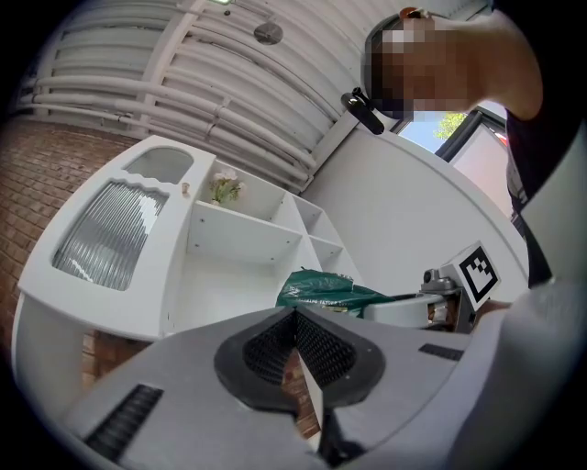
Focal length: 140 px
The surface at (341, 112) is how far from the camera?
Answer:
The distance between the lens and the surface at (341, 112) is 128.4 cm.
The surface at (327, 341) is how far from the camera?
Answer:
The distance between the lens and the surface at (327, 341) is 6.8 cm.
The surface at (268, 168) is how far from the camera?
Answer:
The distance between the lens and the surface at (268, 168) is 129.1 cm.
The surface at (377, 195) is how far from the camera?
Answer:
The distance between the lens and the surface at (377, 195) is 101.5 cm.
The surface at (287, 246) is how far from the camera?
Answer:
The distance between the lens and the surface at (287, 246) is 59.6 cm.
